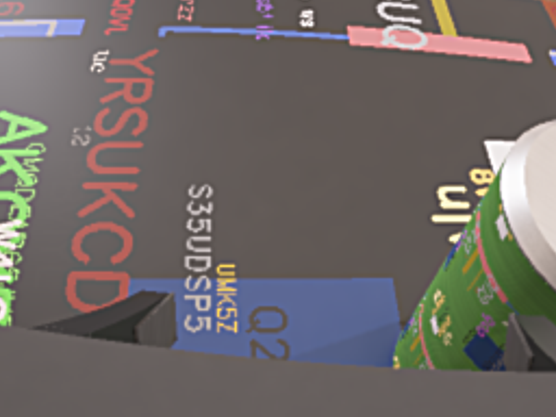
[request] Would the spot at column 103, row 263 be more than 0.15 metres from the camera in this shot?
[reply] Yes.
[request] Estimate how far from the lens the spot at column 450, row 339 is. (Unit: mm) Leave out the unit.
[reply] 173
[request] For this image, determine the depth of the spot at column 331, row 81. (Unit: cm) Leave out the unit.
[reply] 33
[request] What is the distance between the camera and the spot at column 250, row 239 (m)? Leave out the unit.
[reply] 0.26
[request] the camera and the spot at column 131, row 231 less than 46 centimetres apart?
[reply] Yes.
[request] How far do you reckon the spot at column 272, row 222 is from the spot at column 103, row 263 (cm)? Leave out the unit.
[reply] 8
